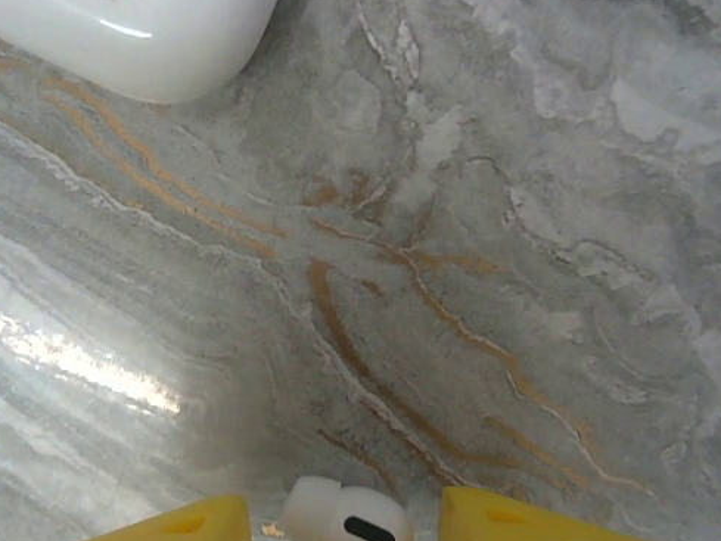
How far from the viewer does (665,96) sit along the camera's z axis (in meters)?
0.09

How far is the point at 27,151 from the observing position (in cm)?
8.9

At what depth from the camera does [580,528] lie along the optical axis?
0.245 feet

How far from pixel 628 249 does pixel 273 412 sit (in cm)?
6.4

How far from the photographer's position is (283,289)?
93mm

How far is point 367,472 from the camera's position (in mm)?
100

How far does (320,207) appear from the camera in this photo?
0.298 feet

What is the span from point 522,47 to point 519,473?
0.07m

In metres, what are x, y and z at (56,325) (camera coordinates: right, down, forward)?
(-0.051, 0.009, 0.094)

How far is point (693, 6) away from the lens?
86 millimetres

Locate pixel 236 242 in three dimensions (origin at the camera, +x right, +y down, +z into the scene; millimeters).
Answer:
(-20, -4, 92)

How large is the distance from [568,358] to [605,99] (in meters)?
0.04

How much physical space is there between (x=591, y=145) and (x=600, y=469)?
2.18 inches

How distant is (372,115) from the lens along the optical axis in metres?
0.09

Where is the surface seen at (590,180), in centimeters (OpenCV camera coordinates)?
(3.5, -1.4, 9.0)

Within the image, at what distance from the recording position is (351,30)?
0.09m

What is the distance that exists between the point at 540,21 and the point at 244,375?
0.234 feet

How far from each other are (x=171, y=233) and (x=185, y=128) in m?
0.02
